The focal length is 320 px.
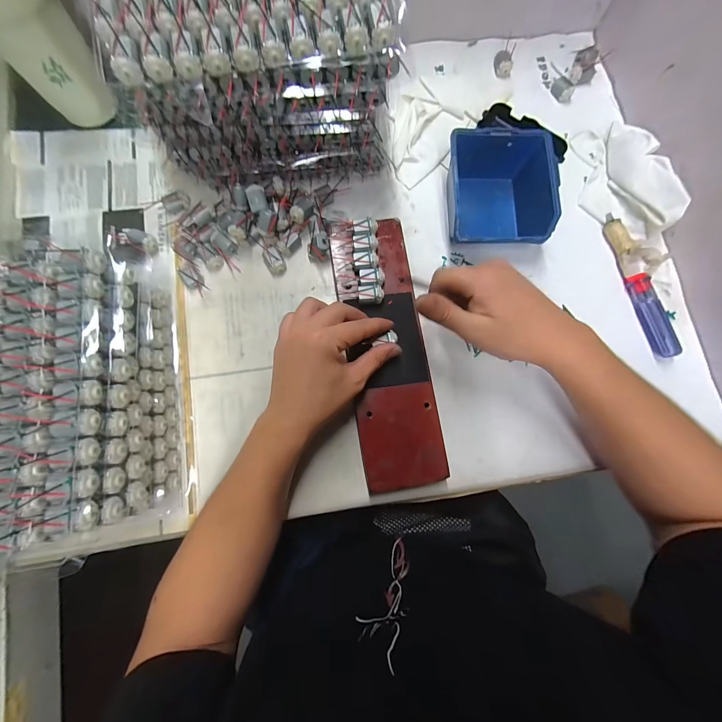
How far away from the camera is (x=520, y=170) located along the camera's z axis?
377mm

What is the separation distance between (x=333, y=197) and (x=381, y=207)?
6.1cm

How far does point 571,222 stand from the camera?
15.93 inches

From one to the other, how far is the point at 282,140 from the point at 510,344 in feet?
1.000

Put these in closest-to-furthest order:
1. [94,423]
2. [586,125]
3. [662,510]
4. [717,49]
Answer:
1. [94,423]
2. [662,510]
3. [717,49]
4. [586,125]

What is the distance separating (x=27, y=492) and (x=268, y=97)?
363mm

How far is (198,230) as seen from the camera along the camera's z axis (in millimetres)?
361

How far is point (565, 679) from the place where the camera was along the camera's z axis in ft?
1.135

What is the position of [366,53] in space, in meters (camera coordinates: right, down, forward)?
(0.004, -0.252, 0.259)

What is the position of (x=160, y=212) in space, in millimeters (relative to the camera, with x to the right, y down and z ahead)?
(-238, -176, 376)

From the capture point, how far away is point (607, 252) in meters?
0.392

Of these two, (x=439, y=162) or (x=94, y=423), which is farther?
(x=439, y=162)

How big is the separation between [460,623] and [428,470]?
247 millimetres

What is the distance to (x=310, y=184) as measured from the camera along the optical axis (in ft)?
1.309

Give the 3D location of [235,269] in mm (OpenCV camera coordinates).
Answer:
(-147, -107, 372)

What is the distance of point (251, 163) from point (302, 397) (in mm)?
272

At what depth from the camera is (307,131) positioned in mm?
320

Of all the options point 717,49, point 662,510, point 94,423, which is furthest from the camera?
point 717,49

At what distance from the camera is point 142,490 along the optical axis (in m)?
0.270

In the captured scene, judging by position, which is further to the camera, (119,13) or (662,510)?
(662,510)

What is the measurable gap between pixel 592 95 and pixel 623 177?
13.5cm

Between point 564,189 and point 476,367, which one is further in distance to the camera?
point 564,189

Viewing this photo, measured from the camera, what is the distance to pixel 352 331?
0.919ft
